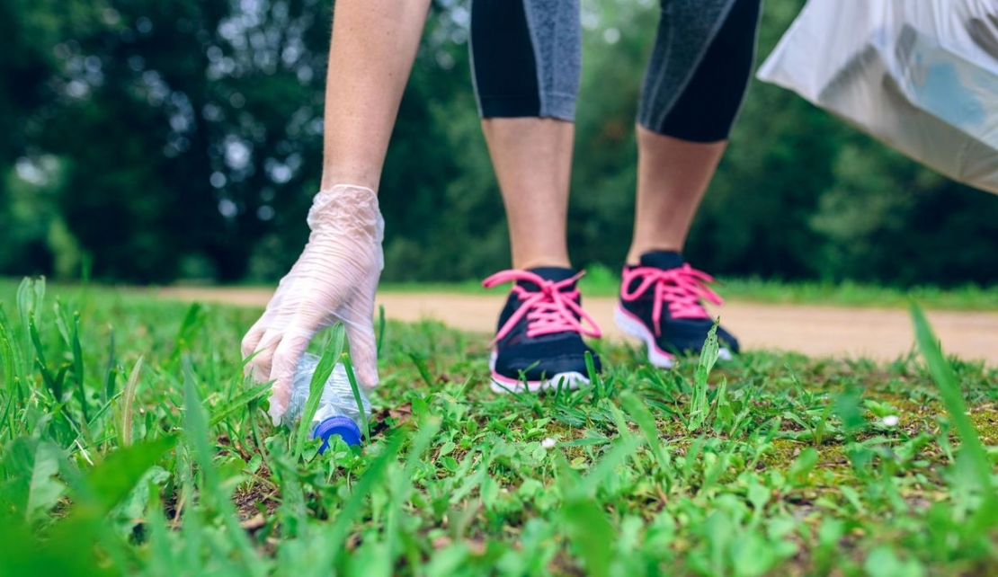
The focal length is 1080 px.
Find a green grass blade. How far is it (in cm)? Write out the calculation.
Location: (319, 385)
Opposite edges: (295, 457), (342, 324)
Apparent span = sqrt((342 - 295)^2 + (457 - 324)^2) = 141 px
Actual span: about 9.0 cm
Distance from the camera = focal length * actual span / apparent span = 1080 * 9.0 / 141 = 68.9 cm
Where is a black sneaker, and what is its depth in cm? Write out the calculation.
Location: (669, 308)
Opposite edges: (633, 267), (723, 359)
Apparent span = sqrt((723 - 633)^2 + (359 - 267)^2) = 129 px
Actual span: about 13.2 cm
Distance from the camera = focal length * actual span / apparent span = 1080 * 13.2 / 129 = 110.5 cm
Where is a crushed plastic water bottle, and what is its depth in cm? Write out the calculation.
Location: (329, 404)
Opposite edges: (298, 361), (359, 444)
Apparent span = sqrt((359 - 298)^2 + (444 - 361)^2) = 103 px
Actual span: about 7.1 cm
Distance from the camera = focal length * actual span / apparent span = 1080 * 7.1 / 103 = 74.4 cm
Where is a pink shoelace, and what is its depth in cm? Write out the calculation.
Location: (545, 306)
Opposite edges: (482, 282), (601, 332)
Apparent span = sqrt((601 - 482)^2 + (332 - 282)^2) = 129 px
Actual span: about 11.5 cm
Distance from the camera = focal length * actual span / apparent span = 1080 * 11.5 / 129 = 96.3 cm
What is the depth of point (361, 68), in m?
0.827
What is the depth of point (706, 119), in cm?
113.1
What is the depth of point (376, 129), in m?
0.824
